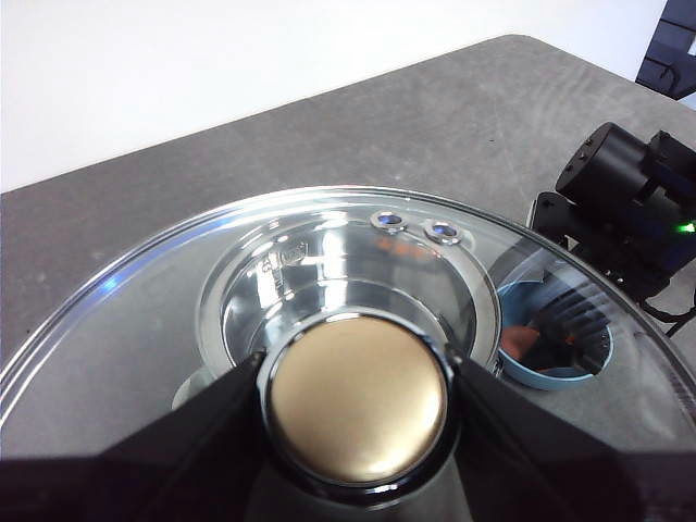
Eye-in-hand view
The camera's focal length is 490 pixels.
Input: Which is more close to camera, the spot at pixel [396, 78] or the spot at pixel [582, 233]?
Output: spot at pixel [582, 233]
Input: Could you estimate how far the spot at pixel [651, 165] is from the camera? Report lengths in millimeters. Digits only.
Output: 334
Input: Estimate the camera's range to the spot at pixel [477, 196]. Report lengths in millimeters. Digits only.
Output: 703
